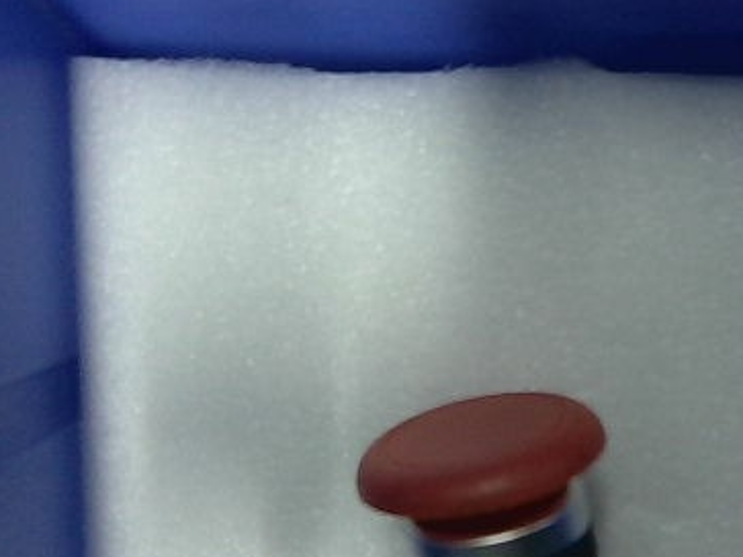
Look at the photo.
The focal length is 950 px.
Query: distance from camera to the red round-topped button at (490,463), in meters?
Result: It's about 0.146 m away.
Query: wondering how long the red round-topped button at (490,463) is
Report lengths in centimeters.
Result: Probably 4.0 cm.
